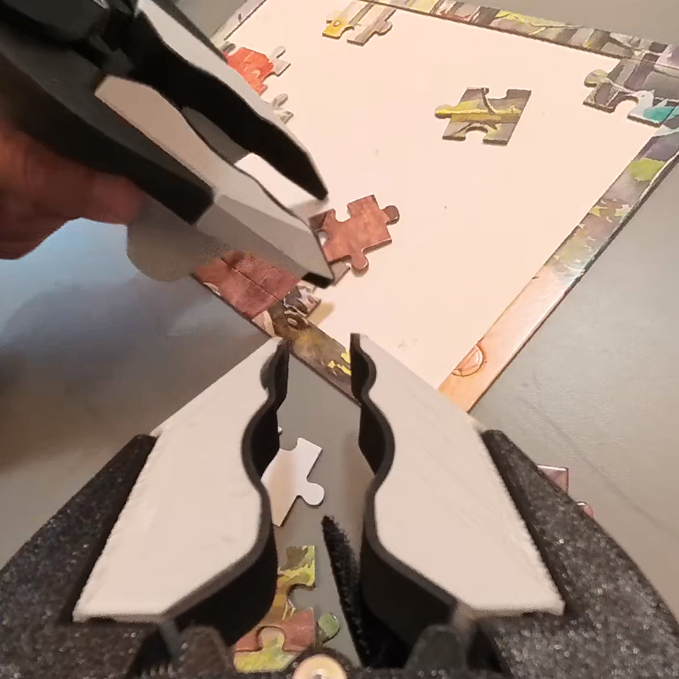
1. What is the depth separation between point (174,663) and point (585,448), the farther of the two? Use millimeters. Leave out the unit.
99
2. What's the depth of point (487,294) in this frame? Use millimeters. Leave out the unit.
194
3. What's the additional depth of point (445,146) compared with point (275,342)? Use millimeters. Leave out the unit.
112
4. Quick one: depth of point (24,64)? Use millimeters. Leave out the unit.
120
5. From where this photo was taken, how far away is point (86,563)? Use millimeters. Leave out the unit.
65
